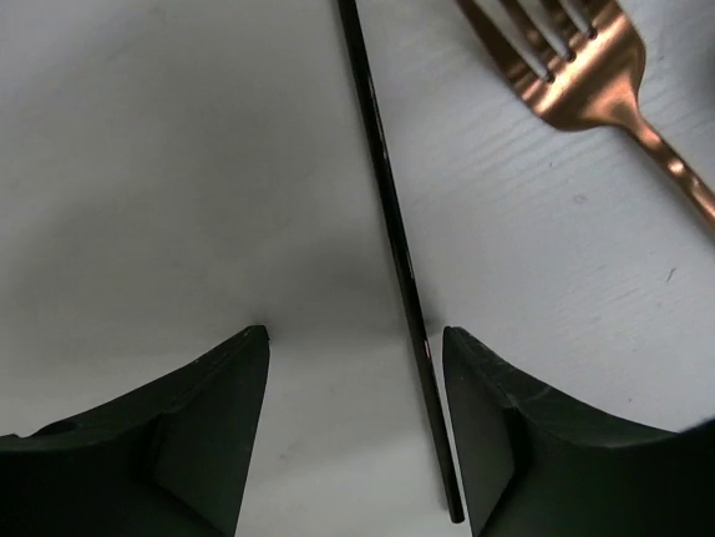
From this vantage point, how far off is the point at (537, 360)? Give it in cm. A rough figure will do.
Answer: 17
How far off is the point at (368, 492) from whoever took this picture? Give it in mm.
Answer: 205
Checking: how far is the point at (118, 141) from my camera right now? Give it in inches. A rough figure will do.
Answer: 5
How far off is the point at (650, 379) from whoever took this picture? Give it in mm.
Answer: 176
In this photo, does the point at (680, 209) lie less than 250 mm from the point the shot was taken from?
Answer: yes
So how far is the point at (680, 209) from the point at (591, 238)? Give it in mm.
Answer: 26
